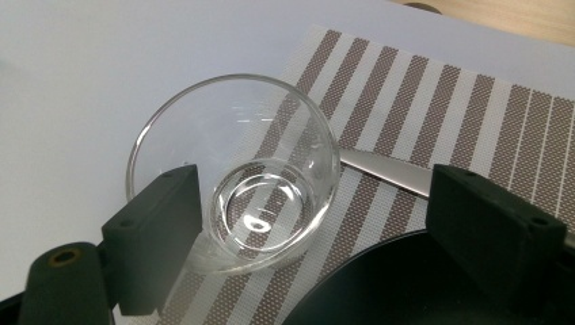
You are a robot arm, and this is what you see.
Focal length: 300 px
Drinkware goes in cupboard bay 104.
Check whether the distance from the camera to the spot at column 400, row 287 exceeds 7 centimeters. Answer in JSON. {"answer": true}
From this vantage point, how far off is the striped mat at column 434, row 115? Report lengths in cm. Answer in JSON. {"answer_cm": 19.6}
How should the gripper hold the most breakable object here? Gently, with a light, even grip.
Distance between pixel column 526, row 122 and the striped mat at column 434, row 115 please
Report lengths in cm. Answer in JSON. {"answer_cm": 5.7}
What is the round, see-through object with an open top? It is a clear drinking glass.
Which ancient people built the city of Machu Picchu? The Inca
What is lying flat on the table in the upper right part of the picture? It is a mat with brown and white stripes.
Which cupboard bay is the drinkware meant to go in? It is meant to go in bay 104.
